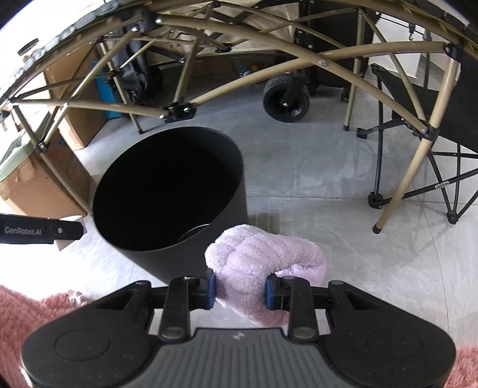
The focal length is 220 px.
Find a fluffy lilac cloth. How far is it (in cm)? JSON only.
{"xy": [246, 253], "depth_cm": 11.7}
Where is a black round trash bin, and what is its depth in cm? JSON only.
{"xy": [173, 192], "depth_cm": 42.8}
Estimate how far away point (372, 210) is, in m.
0.528
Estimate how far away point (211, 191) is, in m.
0.446
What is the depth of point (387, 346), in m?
0.043
